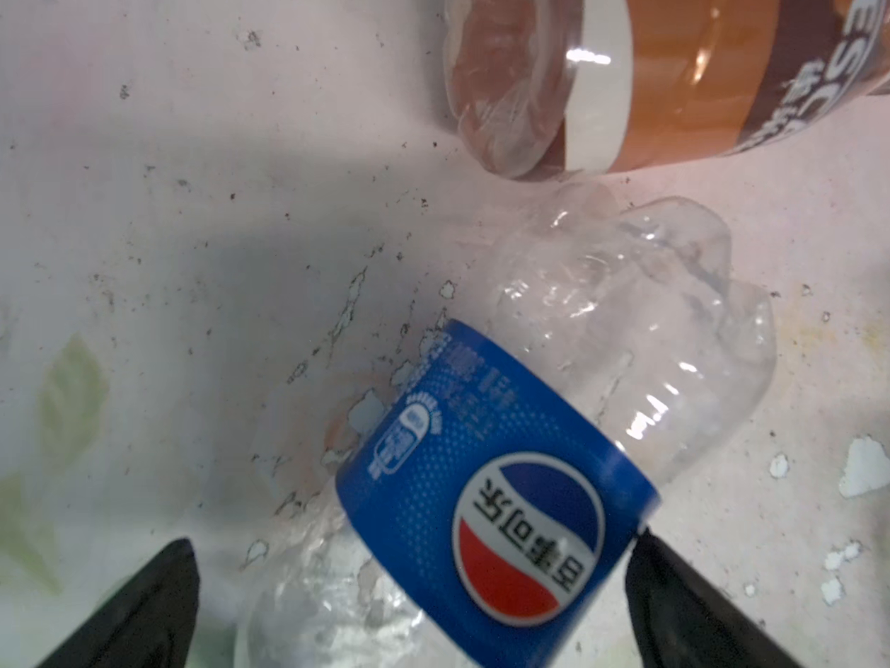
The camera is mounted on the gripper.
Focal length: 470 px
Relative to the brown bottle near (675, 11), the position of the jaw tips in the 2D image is lower.
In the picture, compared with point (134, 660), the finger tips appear higher.
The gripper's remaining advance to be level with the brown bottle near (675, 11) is 3.4 cm.
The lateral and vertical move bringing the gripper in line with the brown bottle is 4.9 cm to the right and 9.0 cm up.
